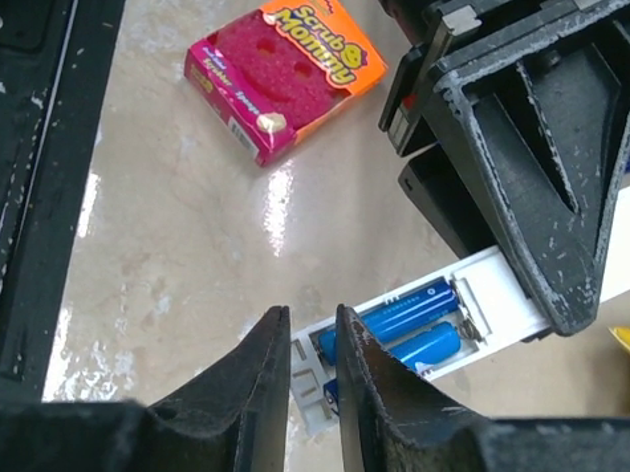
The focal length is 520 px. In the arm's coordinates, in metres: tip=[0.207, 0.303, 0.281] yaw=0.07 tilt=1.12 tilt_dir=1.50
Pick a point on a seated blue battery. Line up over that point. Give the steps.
Seated blue battery: at (437, 345)
Where the gripper would land: (307, 318)
Offset right in the image ≈ 0.036 m
Offset up in the image ≈ -0.008 m
Image right, in the arm's axes = (cos(yaw), sin(yaw)) = (cos(0.07), sin(0.07)) = (0.998, 0.070)
Image up, in the arm's axes = (-sin(yaw), cos(yaw)) = (-0.070, 0.998)
Move = offset right * image right + offset up * image up = 0.036 * (0.998, 0.070) + (-0.008) * (-0.070, 0.998) = (0.036, -0.005) m
New position = tip + move = (0.207, 0.303) + (0.036, -0.005) = (0.243, 0.298) m
Length of the move = sqrt(0.036^2 + (-0.005)^2) = 0.036 m
Already lined up (within 0.02 m)? 0.036 >= 0.02, so no
